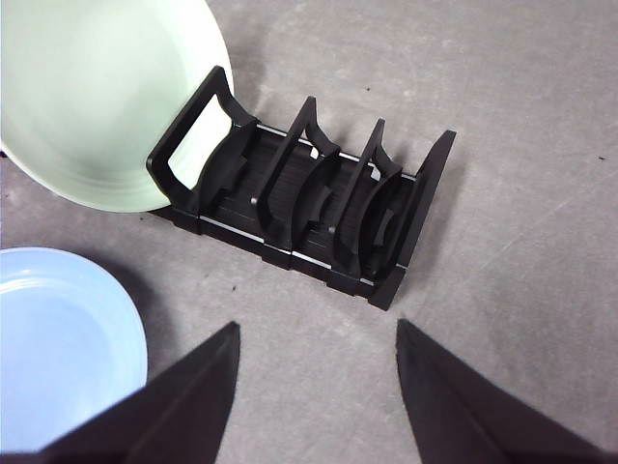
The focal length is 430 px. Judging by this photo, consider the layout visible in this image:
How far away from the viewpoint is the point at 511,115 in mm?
422

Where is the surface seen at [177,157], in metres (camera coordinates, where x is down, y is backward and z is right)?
(-0.062, -0.365, -0.117)

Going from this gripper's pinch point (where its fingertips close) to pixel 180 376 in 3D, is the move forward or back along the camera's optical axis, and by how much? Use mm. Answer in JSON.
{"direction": "back", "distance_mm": 34}

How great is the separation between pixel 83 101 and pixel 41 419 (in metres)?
0.221

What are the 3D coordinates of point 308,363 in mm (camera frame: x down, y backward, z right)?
(96, -314, -6)

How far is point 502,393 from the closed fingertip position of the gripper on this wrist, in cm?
5.3

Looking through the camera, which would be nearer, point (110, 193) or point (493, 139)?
point (110, 193)

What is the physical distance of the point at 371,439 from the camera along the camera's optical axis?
29.2 cm

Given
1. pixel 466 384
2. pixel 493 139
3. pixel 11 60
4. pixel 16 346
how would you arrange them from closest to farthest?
pixel 466 384
pixel 11 60
pixel 16 346
pixel 493 139

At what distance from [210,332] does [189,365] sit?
24.1cm

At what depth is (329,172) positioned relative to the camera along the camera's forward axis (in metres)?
0.371

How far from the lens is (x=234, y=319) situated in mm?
329

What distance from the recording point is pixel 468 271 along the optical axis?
1.142 feet

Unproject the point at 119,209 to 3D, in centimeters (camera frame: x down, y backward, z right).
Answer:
(-1.5, -31.4, -14.2)

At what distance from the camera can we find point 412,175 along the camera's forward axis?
39.0 centimetres

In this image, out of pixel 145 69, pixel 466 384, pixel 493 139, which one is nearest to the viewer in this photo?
pixel 466 384

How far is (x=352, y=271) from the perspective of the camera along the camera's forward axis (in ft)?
1.055

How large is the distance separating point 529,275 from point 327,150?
19.0cm

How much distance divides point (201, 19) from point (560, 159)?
1.111 feet

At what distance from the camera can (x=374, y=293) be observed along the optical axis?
12.43 inches

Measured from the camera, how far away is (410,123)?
0.418m

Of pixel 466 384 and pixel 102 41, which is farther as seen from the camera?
pixel 102 41

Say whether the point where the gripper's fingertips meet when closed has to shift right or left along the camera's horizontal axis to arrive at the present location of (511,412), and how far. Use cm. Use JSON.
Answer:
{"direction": "right", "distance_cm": 3.3}

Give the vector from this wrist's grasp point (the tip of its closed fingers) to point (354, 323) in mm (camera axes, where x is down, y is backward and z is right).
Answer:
(40, -205, 28)

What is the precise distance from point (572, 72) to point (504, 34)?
81 mm

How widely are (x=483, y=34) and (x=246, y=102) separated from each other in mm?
268

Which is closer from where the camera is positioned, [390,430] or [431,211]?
[390,430]
